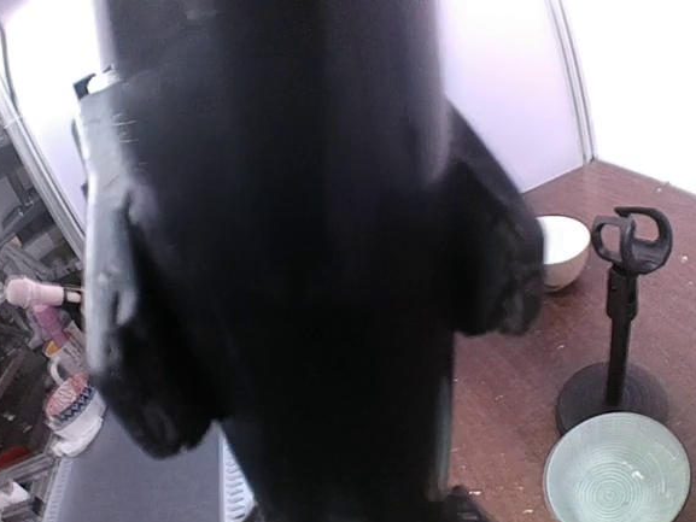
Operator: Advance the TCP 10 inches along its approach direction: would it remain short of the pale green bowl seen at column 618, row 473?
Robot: Nope.
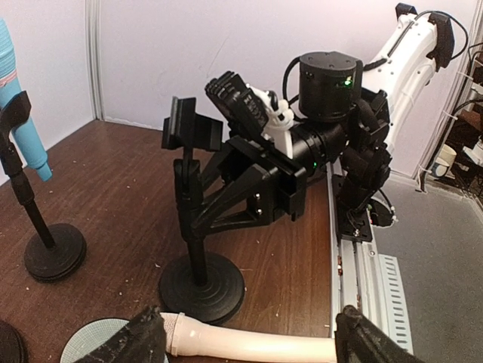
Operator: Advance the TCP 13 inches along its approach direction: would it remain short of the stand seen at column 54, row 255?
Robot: Nope.
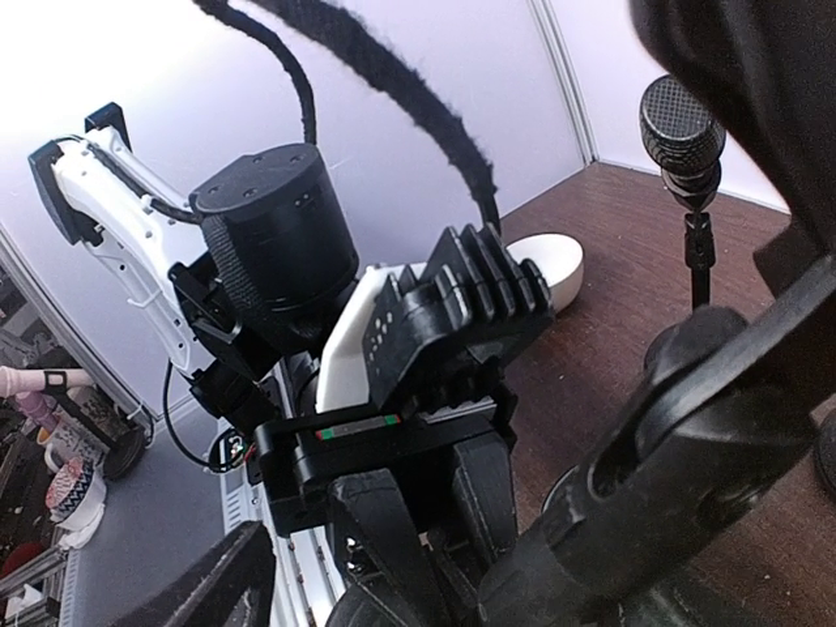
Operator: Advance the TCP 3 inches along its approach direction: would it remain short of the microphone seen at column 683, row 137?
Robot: Yep.
